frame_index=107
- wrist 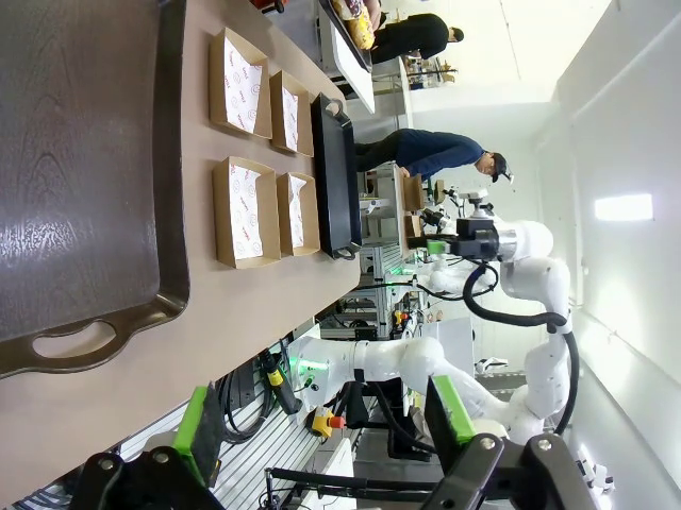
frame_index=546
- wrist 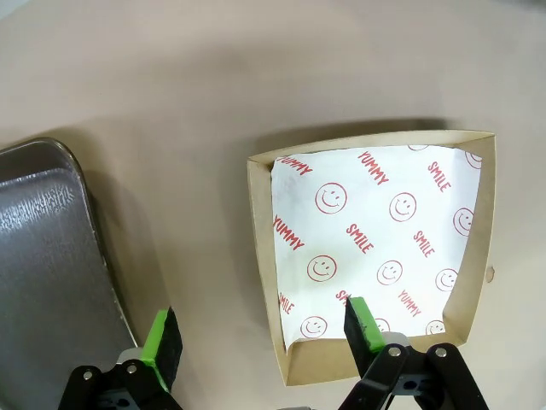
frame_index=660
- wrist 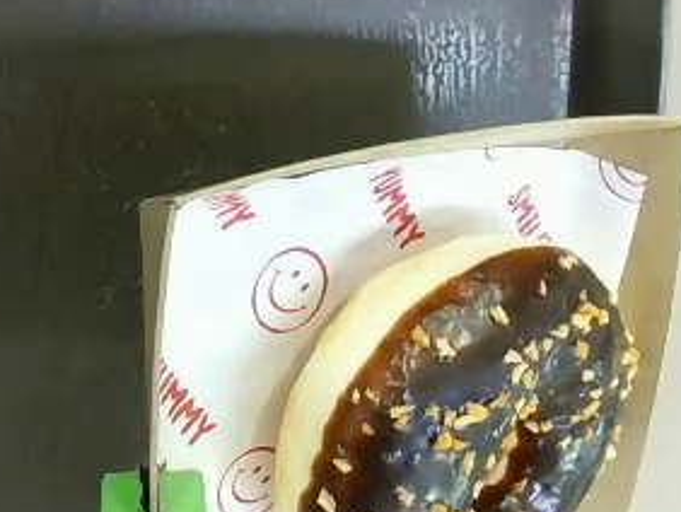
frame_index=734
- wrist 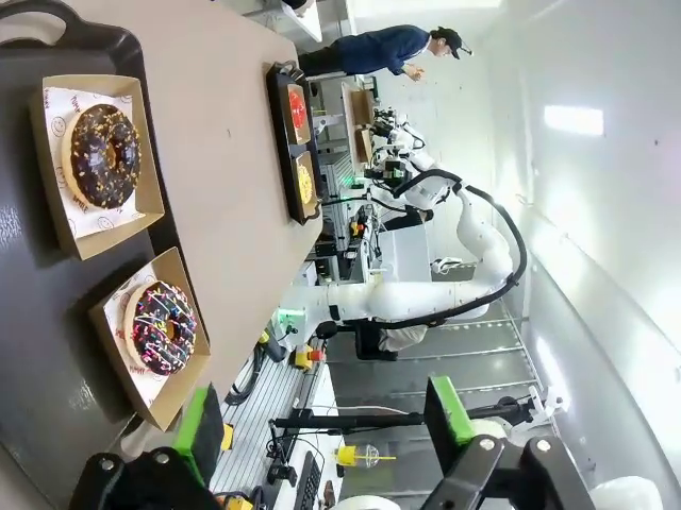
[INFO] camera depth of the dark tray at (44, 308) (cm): 24
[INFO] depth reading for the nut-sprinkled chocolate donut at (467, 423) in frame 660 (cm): 16
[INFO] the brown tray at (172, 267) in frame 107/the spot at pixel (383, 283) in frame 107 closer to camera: brown tray at (172, 267) in frame 107
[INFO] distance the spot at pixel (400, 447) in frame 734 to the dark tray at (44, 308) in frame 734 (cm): 342
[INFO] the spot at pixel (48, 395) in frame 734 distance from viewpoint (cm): 23
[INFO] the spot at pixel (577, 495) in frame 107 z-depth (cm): 7
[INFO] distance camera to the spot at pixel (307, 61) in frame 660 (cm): 24
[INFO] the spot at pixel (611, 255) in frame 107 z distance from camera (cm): 269
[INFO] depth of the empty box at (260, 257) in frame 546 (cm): 15
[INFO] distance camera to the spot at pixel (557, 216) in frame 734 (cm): 313
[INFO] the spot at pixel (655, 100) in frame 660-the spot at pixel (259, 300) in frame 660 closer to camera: spot at pixel (259, 300) in frame 660
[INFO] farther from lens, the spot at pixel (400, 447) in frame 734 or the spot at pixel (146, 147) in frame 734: spot at pixel (400, 447) in frame 734
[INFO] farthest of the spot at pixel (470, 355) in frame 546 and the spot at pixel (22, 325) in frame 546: spot at pixel (470, 355) in frame 546
